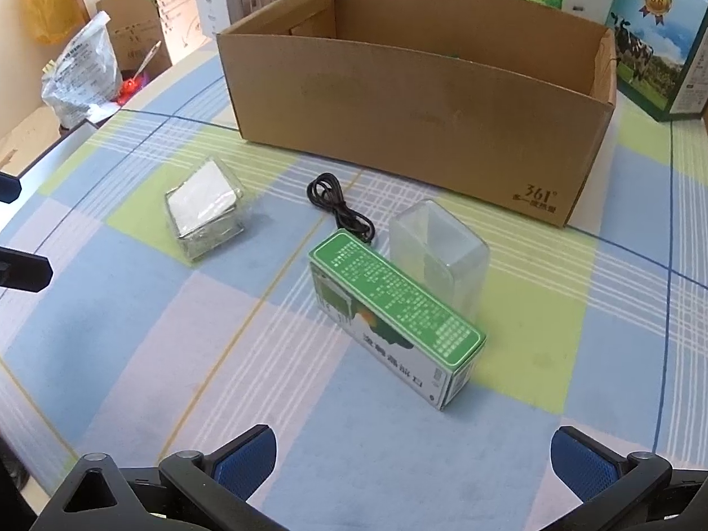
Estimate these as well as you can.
Q: Estimate the true distance between the big cardboard box at column 478, row 94 and the translucent plastic container at column 432, row 244. [centimeters]
A: 13.3
Q: How wide is the translucent plastic container at column 432, row 244 where the fingers would close on it (centimeters)?
A: 4.2
Q: Given the translucent plastic container at column 432, row 244 and the big cardboard box at column 478, row 94, return the one farther from the camera.
A: big cardboard box
Q: Looking at this photo, what's the depth of the green picture carton at column 388, row 313 (centimeters)?
A: 23.0
Q: how long is the translucent plastic container at column 432, row 244 actually, not in the image
[centimeters]
A: 6.3
